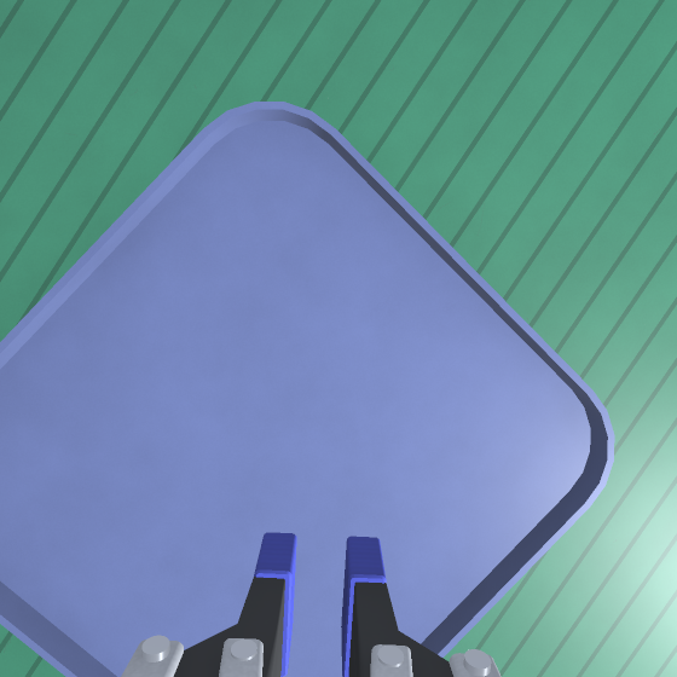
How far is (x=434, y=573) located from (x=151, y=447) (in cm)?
15.7

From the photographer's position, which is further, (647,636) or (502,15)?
(647,636)

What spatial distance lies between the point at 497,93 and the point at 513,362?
0.132 metres

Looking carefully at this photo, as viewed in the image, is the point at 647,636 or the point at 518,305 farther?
the point at 647,636

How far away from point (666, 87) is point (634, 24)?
35 mm

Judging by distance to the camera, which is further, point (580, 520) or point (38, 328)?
point (580, 520)

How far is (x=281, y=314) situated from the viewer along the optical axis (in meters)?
0.263

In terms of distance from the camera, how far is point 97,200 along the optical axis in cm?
25.5

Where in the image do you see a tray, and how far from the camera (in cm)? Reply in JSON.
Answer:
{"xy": [277, 412], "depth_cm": 26.6}

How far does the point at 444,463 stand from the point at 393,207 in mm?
130

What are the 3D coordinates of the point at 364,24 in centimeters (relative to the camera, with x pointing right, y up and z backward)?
(1.2, 14.9, -25.7)

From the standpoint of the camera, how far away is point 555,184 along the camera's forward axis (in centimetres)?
26.9

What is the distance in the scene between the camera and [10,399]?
10.12 inches

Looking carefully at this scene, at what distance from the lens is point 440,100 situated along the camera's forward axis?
0.860 feet

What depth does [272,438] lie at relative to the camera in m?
0.267

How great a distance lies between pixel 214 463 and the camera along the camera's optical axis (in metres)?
0.266

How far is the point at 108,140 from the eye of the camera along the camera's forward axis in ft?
0.831

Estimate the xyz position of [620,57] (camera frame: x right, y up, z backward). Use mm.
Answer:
(139, 138, -266)
